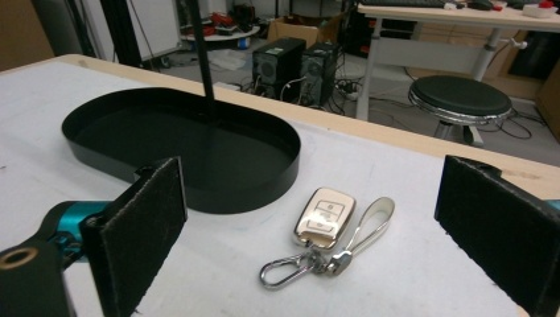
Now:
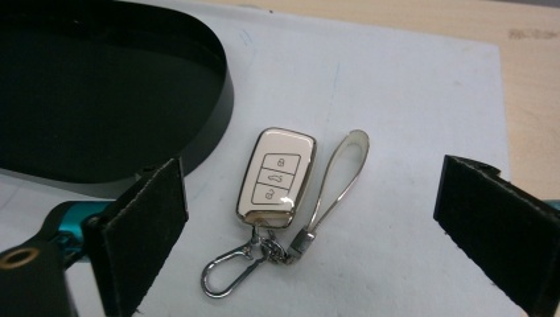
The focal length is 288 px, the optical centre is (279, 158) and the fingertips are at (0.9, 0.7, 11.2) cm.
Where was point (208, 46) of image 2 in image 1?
[284, 139]
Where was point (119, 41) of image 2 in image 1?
[225, 128]
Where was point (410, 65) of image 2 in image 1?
[425, 172]
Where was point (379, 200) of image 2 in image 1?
[401, 249]
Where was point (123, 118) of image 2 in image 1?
[219, 168]
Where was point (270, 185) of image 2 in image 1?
[321, 218]
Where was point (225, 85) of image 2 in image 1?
[296, 159]
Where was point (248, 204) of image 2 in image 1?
[304, 227]
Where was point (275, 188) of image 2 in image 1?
[324, 220]
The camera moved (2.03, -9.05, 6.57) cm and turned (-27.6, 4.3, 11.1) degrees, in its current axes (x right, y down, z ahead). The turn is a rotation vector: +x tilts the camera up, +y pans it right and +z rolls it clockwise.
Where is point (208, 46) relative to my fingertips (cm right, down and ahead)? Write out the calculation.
Match in image 1: (284, 139)
Lens distortion: small
Corrected for the turn = (284, 139) rotated by (27.6, -4.3, -11.1) degrees = (241, -15)
Disparity in y = -15 - 46 = -61 px
Pixels from centre = -15 - 158 = -173 px
Depth = (focal length * move down - pixels from centre * move ahead) / disparity = (288 * (-9.05) - (-173) * 6.57) / (-61) = (-2606.4 - (-1136.61)) / (-61) = -1469.79 / (-61) = 24.1 cm
Right of the camera = (x - centre x) * depth / focal length = (208 - 279) * 24.1 / 288 = -5.9 cm
Down from the camera = (y - centre y) * depth / focal length = (46 - 158) * 24.1 / 288 = -9.4 cm
Offset = (right, down, depth) - fingertips = (-5.9, -9.4, 24.1) - (0.9, 0.7, 11.2) = (-6.8, -10.1, 12.9) cm
Between the fingers? no
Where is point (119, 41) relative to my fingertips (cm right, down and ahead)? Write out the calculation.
Match in image 1: (225, 128)
Lens distortion: small
Corrected for the turn = (225, 128) rotated by (27.6, -4.3, -11.1) degrees = (169, -17)
Disparity in y = -17 - 41 = -58 px
Pixels from centre = -17 - 158 = -175 px
Depth = (focal length * move down - pixels from centre * move ahead) / disparity = (288 * (-9.05) - (-175) * 6.57) / (-58) = (-2606.4 - (-1149.75)) / (-58) = -1456.65 / (-58) = 25.1 cm
Right of the camera = (x - centre x) * depth / focal length = (119 - 279) * 25.1 / 288 = -13.9 cm
Down from the camera = (y - centre y) * depth / focal length = (41 - 158) * 25.1 / 288 = -10.2 cm
Offset = (right, down, depth) - fingertips = (-13.9, -10.2, 25.1) - (0.9, 0.7, 11.2) = (-14.8, -10.9, 13.9) cm
Between the fingers? no
